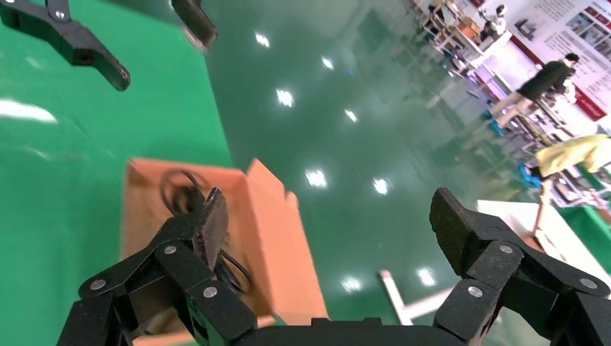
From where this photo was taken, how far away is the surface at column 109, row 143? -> 19.0 in.
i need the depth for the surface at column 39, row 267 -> 13.7 in.
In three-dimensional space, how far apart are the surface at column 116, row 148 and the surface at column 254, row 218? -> 9.4 in.
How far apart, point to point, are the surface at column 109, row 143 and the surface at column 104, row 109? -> 2.8 in.
